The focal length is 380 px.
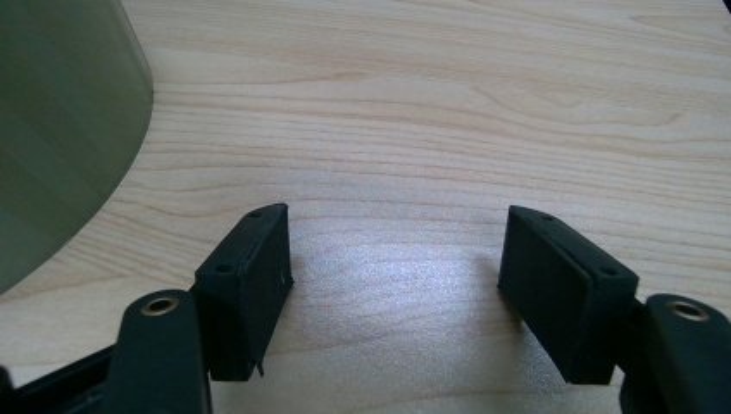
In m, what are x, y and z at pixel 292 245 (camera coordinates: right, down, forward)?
(-0.022, 0.011, 0.112)

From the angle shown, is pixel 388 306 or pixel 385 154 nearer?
pixel 388 306

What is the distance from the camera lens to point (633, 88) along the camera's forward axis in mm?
149

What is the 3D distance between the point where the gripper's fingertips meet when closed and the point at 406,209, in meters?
0.01

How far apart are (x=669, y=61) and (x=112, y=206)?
22.3cm

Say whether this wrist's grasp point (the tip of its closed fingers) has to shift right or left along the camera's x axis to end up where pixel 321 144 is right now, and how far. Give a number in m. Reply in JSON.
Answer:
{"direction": "left", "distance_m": 0.024}

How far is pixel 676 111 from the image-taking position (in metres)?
0.14

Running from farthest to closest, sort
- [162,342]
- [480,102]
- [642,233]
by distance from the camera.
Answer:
[480,102] → [642,233] → [162,342]

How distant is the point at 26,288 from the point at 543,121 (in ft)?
0.57

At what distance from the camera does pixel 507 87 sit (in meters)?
0.15

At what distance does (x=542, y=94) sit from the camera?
0.482 ft

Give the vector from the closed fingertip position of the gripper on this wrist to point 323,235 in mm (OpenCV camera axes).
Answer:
(-21, 0, 2)

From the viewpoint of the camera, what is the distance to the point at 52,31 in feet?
0.29

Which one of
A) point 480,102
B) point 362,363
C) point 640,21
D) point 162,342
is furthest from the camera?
point 640,21

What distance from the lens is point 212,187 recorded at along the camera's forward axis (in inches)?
4.81

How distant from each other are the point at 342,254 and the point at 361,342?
2.6 cm

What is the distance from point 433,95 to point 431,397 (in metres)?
0.10

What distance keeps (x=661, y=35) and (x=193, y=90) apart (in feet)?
0.67

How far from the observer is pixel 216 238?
0.370 ft

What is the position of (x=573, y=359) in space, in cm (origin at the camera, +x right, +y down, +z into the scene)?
(3.8, 2.8, 6.8)

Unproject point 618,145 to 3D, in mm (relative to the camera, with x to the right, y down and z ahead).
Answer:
(92, -23, 134)

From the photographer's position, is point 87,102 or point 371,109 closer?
point 87,102

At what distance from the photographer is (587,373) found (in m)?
0.07

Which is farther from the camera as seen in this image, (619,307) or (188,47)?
(188,47)

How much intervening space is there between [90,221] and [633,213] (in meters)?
0.17

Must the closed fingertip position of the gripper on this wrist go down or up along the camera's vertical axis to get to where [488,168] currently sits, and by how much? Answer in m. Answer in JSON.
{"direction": "up", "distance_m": 0.022}

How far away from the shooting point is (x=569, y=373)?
69 millimetres
